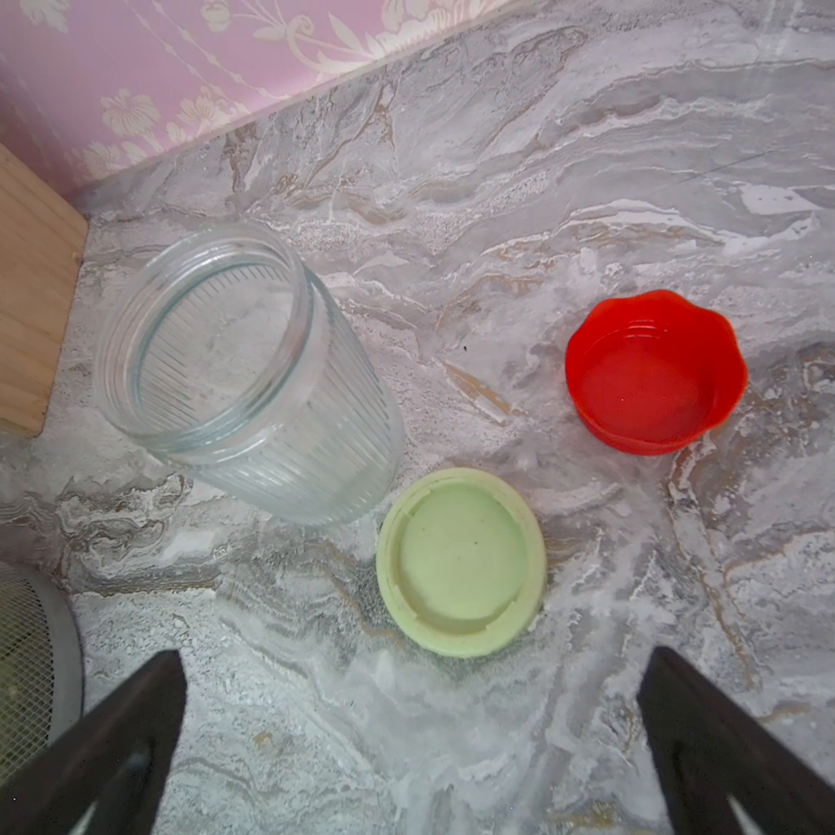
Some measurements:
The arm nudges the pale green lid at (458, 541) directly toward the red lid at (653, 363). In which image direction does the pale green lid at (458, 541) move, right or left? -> right
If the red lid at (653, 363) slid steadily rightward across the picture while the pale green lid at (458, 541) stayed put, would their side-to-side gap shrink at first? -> no
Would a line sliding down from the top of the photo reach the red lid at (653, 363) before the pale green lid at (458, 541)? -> yes
